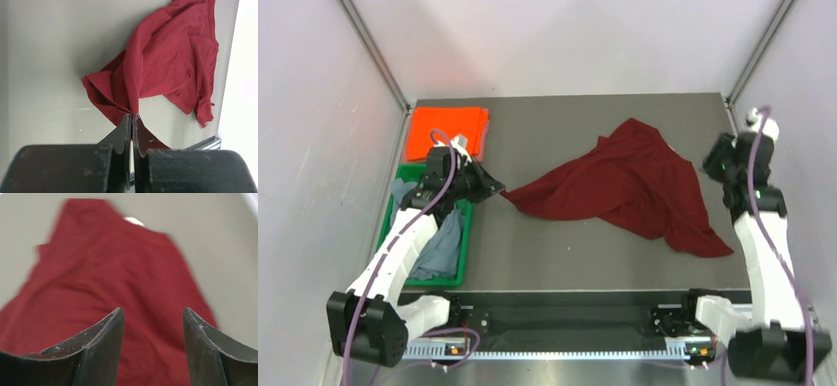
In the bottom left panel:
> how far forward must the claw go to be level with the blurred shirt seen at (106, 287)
That'd be 157 mm.
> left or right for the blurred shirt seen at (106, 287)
Left!
